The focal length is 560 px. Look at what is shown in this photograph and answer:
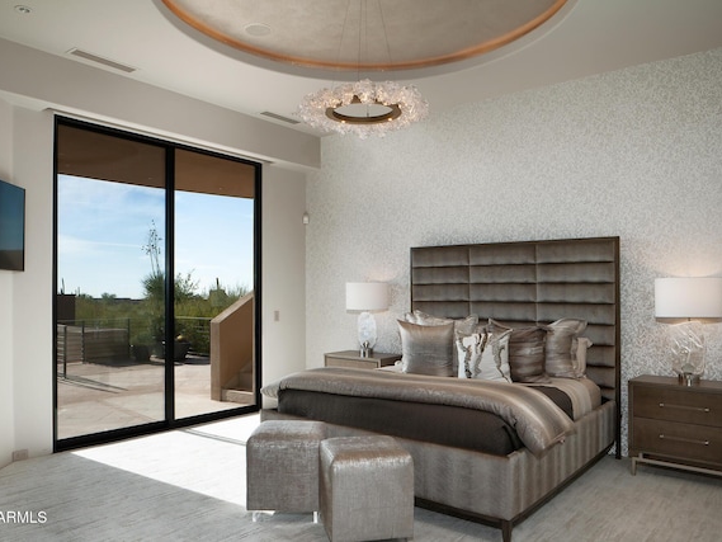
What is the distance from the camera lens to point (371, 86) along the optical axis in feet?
11.4

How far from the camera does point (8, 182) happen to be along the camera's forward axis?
418cm

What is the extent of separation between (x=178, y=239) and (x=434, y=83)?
2812mm

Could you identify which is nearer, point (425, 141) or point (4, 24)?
point (4, 24)

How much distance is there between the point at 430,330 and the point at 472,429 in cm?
138

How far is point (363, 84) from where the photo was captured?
3.47 meters

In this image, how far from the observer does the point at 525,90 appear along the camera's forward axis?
4963 millimetres

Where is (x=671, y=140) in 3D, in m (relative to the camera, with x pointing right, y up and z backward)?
(2.35, 0.99, -4.22)

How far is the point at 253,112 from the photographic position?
220 inches

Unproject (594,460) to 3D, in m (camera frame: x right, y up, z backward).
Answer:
(1.65, -1.33, -3.95)

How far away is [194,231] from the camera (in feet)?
18.4

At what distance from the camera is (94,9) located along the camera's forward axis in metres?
3.49

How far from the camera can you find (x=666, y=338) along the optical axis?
4193 mm

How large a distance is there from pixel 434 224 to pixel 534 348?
1.89 m

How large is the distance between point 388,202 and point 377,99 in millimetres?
2454

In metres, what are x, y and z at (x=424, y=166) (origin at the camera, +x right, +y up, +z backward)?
(0.64, 1.05, -5.64)

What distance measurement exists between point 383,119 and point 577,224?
1950mm

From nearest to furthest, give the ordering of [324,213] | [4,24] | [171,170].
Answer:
[4,24], [171,170], [324,213]

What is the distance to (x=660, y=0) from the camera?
3332mm

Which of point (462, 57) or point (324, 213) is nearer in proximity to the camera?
point (462, 57)

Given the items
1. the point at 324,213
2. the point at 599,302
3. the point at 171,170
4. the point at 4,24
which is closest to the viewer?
the point at 4,24

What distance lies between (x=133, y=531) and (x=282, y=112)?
13.0 feet
